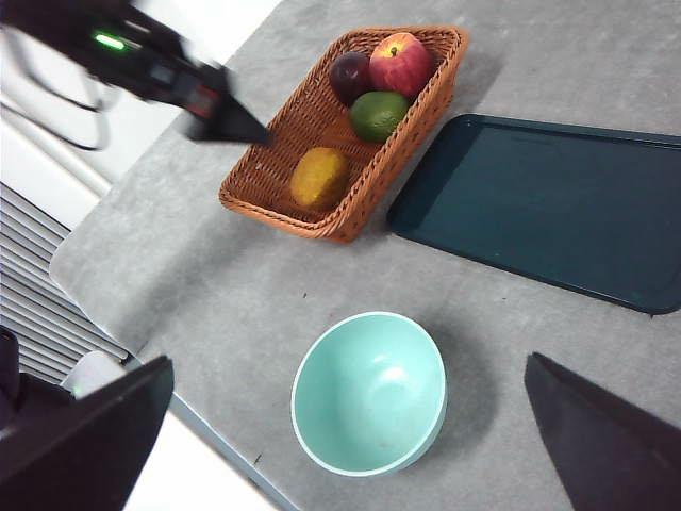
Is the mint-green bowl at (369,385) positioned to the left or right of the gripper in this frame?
Right.
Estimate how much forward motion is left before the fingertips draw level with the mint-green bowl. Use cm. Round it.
Approx. 23cm.
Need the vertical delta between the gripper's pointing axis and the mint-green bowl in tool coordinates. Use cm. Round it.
Down by 17cm.
